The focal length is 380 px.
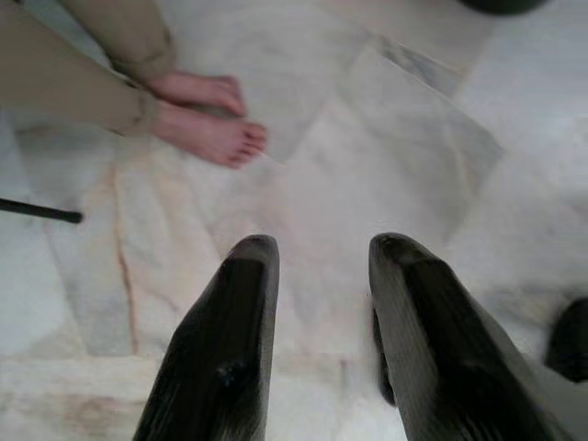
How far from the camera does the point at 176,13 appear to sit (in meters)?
0.832

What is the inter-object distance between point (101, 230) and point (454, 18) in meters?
0.802

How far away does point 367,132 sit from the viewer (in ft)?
2.250

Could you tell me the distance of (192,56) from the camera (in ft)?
2.597

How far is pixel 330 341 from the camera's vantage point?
637mm

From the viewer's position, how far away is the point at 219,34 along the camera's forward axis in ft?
2.628

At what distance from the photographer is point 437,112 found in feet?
2.208

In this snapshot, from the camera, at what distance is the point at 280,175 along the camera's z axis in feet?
2.276

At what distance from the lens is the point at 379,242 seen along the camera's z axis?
0.093 m

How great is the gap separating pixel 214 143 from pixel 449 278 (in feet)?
2.154

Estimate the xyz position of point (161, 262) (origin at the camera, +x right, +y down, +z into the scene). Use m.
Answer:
(-0.255, 0.079, 0.703)

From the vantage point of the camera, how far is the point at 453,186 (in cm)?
64.9

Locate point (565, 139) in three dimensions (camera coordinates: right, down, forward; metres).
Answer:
(0.463, -0.140, 0.635)

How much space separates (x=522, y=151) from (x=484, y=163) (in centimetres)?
6.7

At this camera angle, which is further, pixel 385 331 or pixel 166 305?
pixel 166 305

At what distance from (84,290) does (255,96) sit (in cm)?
50.6

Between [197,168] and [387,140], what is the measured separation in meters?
0.361

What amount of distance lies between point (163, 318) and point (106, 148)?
380 millimetres

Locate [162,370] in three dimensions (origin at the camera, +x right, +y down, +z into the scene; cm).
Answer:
(-2.3, 2.5, 6.3)

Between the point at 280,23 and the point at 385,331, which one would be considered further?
the point at 280,23
